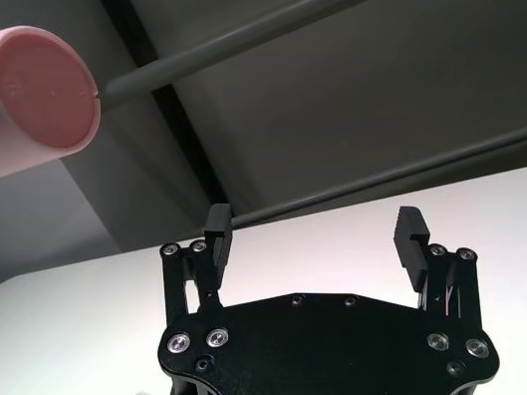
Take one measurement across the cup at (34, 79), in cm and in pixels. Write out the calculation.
Real span ≈ 5.6 cm
Edge pixels: (34, 27), (34, 166)
Span in the image = 166 - 27 = 139 px
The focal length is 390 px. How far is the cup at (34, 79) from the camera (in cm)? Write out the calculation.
Distance = focal length · real span / span in the image = 390 · 5.6 / 139 = 15.7 cm
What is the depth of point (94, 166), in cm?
72.4
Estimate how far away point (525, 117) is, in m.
0.894
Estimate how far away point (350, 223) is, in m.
0.453
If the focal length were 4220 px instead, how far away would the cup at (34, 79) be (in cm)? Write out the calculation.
Distance = focal length · real span / span in the image = 4220 · 5.6 / 139 = 170.0 cm
